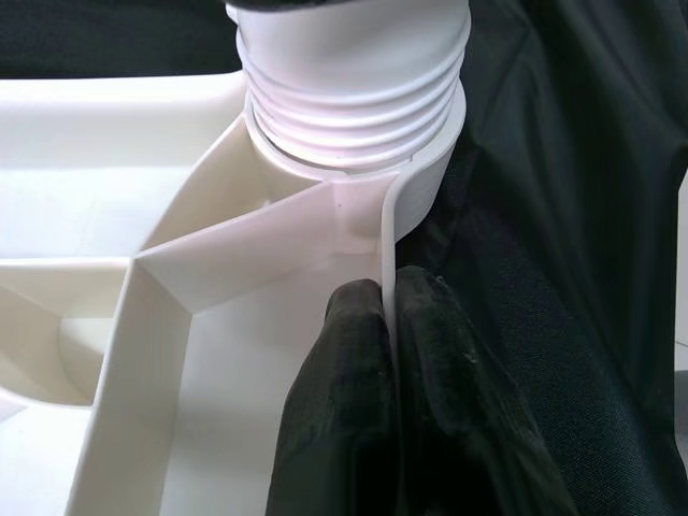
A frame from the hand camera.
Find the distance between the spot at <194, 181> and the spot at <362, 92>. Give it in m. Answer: 0.074 m
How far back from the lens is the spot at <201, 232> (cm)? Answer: 11.3 cm
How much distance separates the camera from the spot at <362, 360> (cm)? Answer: 6.3 cm
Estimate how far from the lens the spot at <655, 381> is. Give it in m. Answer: 0.123 m
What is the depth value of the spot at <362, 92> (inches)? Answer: 3.4 in
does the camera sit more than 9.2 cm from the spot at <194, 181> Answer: yes
